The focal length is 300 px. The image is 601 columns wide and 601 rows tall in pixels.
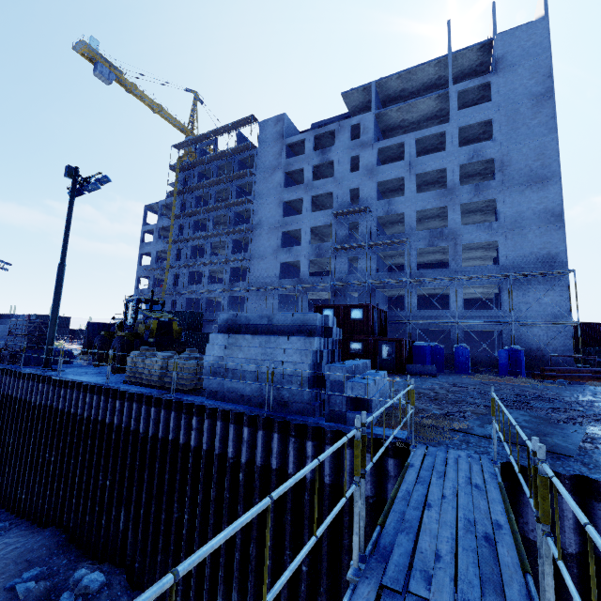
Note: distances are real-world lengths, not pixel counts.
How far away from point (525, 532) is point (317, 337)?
5.91m

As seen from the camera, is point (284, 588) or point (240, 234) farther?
point (240, 234)

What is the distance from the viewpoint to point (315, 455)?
7.54 metres

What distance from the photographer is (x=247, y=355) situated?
966 cm

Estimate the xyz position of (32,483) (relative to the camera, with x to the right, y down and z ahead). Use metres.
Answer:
(-11.85, 8.07, 13.28)

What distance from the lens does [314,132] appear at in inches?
1489

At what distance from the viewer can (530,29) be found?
92.0 feet

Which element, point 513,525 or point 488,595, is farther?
point 513,525

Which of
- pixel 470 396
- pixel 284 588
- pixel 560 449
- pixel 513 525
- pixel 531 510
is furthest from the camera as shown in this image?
pixel 470 396

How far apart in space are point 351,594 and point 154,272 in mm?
52451

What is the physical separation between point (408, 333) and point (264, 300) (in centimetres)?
1801

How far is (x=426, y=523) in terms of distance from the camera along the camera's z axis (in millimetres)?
3592

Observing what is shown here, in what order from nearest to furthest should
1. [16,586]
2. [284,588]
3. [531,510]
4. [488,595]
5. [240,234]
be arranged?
[488,595] → [531,510] → [284,588] → [16,586] → [240,234]

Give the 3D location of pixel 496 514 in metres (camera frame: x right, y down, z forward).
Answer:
(2.51, 2.74, 3.86)

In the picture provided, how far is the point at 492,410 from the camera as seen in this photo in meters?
5.76

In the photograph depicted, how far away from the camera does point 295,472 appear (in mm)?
7688

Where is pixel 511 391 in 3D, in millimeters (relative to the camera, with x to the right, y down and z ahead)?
(11220, 4823, 15992)

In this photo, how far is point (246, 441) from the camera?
27.7ft

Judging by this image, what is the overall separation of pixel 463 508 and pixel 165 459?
926cm

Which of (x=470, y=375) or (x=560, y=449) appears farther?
(x=470, y=375)

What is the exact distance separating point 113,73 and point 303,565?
71971 millimetres

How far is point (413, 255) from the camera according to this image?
30.2m

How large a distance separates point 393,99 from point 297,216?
61.8 feet
